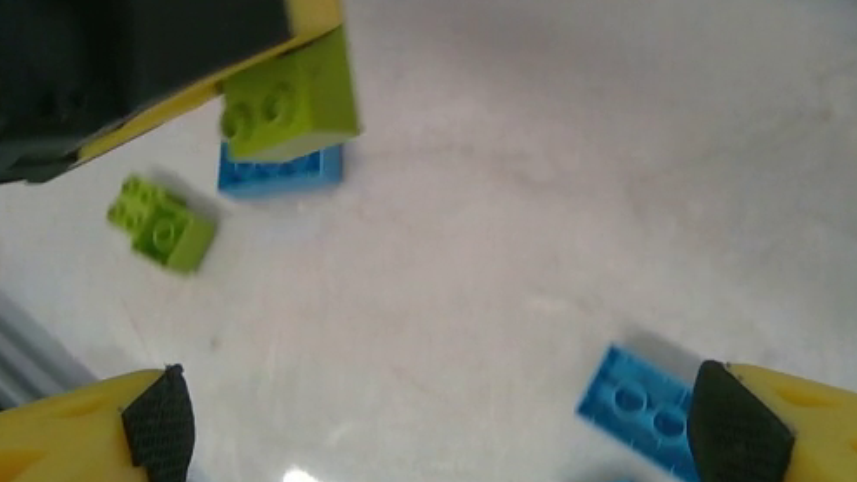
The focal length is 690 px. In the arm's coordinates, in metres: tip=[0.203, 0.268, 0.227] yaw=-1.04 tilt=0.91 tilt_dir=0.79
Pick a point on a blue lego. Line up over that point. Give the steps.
Blue lego: at (635, 402)
Spot straight below the gripper: (601, 427)
Gap right in the image ≈ 0.014 m
Gap up in the image ≈ 0.008 m
Image right, in the arm's axes = (cos(yaw), sin(yaw)) = (cos(-1.04), sin(-1.04)) = (0.506, -0.862)
Image up, in the arm's axes = (-sin(yaw), cos(yaw)) = (0.862, 0.506)
Move = gap right · image right + gap up · image up = 0.014 · (0.506, -0.862) + 0.008 · (0.862, 0.506) = (0.014, -0.008) m
Target = tip + move = (0.203, 0.268) + (0.014, -0.008) = (0.217, 0.260) m
Length of the move = √(0.014² + (-0.008)²) = 0.016 m
Lined up already (within 0.02 m)? 0.016 < 0.02, so yes
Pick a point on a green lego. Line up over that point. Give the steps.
Green lego: at (291, 103)
Spot straight below the gripper: (601, 427)
Gap right in the image ≈ -0.051 m
Gap up in the image ≈ 0.074 m
Image right, in the arm's axes = (cos(yaw), sin(yaw)) = (cos(-1.04), sin(-1.04)) = (0.506, -0.862)
Image up, in the arm's axes = (-sin(yaw), cos(yaw)) = (0.862, 0.506)
Move = gap right · image right + gap up · image up = -0.051 · (0.506, -0.862) + 0.074 · (0.862, 0.506) = (0.038, 0.081) m
Target = tip + move = (0.203, 0.268) + (0.038, 0.081) = (0.241, 0.349) m
Length of the move = √(0.038² + 0.081²) = 0.089 m
Lined up already (within 0.02 m)? 0.089 ≥ 0.02, so no
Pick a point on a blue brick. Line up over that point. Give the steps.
Blue brick: at (318, 169)
Spot straight below the gripper: (601, 427)
Gap right in the image ≈ -0.130 m
Gap up in the image ≈ 0.126 m
Image right, in the arm's axes = (cos(yaw), sin(yaw)) = (cos(-1.04), sin(-1.04)) = (0.506, -0.862)
Image up, in the arm's axes = (-sin(yaw), cos(yaw)) = (0.862, 0.506)
Move = gap right · image right + gap up · image up = -0.130 · (0.506, -0.862) + 0.126 · (0.862, 0.506) = (0.043, 0.176) m
Target = tip + move = (0.203, 0.268) + (0.043, 0.176) = (0.246, 0.444) m
Length of the move = √(0.043² + 0.176²) = 0.181 m
Lined up already (within 0.02 m)? 0.181 ≥ 0.02, so no
